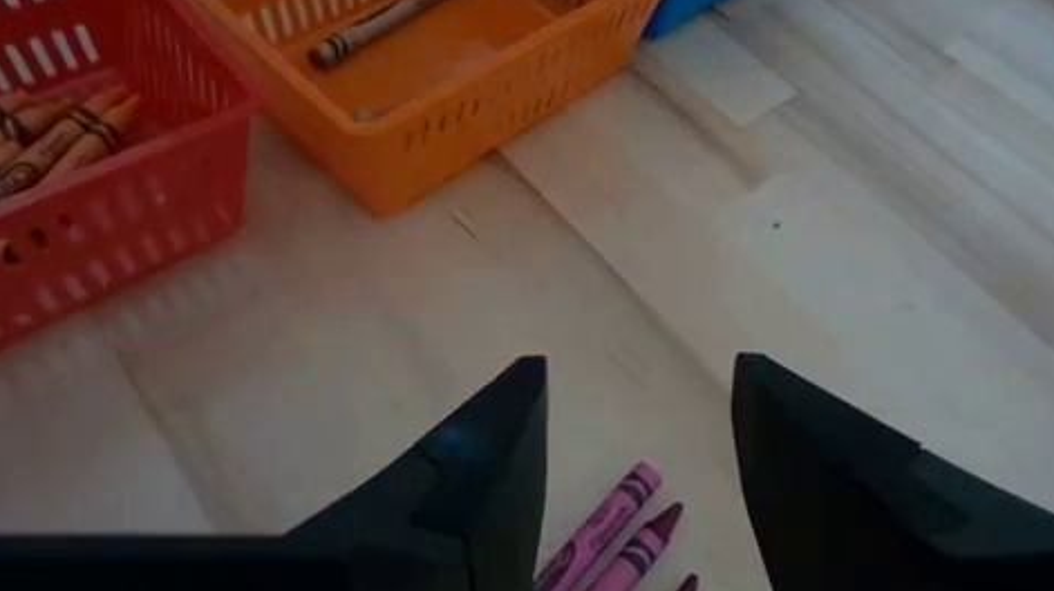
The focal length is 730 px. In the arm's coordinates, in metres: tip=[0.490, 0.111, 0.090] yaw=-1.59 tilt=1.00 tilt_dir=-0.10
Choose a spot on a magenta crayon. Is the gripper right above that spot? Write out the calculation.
Magenta crayon: at (629, 565)
Spot straight below the gripper: (569, 548)
Offset right in the image ≈ 0.016 m
Offset up in the image ≈ -0.004 m
Image right, in the arm's axes = (cos(yaw), sin(yaw)) = (cos(-1.59), sin(-1.59)) = (-0.019, -1.000)
Image up, in the arm's axes = (-sin(yaw), cos(yaw)) = (1.000, -0.019)
Move = offset right × image right + offset up × image up = 0.016 × (-0.019, -1.000) + (-0.004) × (1.000, -0.019) = (-0.004, -0.016) m
New position = tip + move = (0.490, 0.111) + (-0.004, -0.016) = (0.486, 0.095) m
Distance to move = √((-0.004)² + (-0.016)²) = 0.016 m
Lined up (within 0.02 m)? 0.016 < 0.02, so yes
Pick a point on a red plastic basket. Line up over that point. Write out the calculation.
Red plastic basket: at (14, 1)
Spot straight below the gripper: (569, 548)
Offset right in the image ≈ -0.181 m
Offset up in the image ≈ 0.144 m
Image right, in the arm's axes = (cos(yaw), sin(yaw)) = (cos(-1.59), sin(-1.59)) = (-0.019, -1.000)
Image up, in the arm's axes = (-sin(yaw), cos(yaw)) = (1.000, -0.019)
Move = offset right × image right + offset up × image up = -0.181 × (-0.019, -1.000) + 0.144 × (1.000, -0.019) = (0.147, 0.178) m
New position = tip + move = (0.490, 0.111) + (0.147, 0.178) = (0.637, 0.289) m
Distance to move = √(0.147² + 0.178²) = 0.231 m
Lined up to begin with (within 0.02 m)? 0.231 ≥ 0.02, so no
